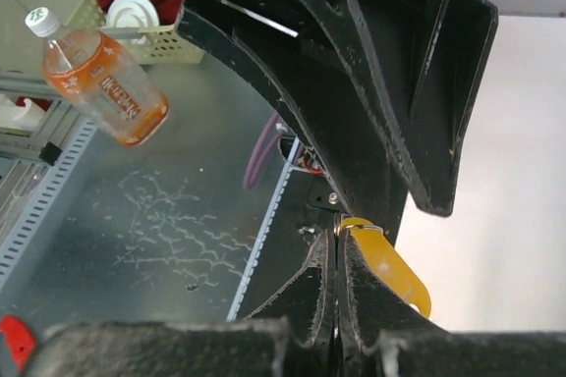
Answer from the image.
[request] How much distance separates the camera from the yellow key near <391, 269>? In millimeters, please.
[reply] 161 mm.
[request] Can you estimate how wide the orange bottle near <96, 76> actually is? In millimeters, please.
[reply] 93 mm.
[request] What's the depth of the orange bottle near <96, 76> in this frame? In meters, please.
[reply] 0.51 m.
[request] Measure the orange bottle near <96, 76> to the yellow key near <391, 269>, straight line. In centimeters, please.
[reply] 51 cm.
